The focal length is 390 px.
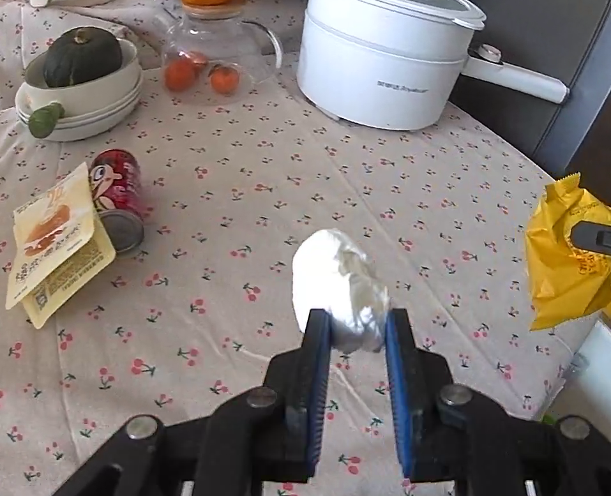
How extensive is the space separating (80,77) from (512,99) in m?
0.72

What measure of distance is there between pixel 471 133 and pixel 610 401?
0.45 meters

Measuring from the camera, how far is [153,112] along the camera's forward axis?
448 millimetres

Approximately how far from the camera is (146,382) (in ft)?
0.80

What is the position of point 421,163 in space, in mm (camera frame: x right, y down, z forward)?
(141, -104, 460)

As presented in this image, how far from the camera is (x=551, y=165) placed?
1.967ft

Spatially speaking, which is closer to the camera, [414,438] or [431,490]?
[414,438]

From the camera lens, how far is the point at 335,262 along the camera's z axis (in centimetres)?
13.1

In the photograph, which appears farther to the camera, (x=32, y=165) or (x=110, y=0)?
(x=110, y=0)

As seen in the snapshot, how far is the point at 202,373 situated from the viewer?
25.7 centimetres

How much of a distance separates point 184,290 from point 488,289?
0.27m

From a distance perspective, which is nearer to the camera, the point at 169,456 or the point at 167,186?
the point at 169,456

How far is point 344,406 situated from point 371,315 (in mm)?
161

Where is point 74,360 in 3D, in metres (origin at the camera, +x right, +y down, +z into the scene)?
(-0.168, 0.082, 0.239)

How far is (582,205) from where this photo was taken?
20.9 cm

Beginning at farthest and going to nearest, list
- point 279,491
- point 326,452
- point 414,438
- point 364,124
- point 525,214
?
point 364,124 > point 525,214 > point 326,452 > point 279,491 > point 414,438

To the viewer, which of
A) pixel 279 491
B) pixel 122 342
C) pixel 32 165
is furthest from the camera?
pixel 32 165

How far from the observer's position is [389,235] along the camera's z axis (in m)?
0.37

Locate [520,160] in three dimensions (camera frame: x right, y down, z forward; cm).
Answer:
(31.4, -12.7, 50.6)

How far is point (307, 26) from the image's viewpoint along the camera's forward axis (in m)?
0.44

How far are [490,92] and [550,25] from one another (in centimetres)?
20.1

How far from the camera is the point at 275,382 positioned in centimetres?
8.8

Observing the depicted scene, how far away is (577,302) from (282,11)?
591 millimetres
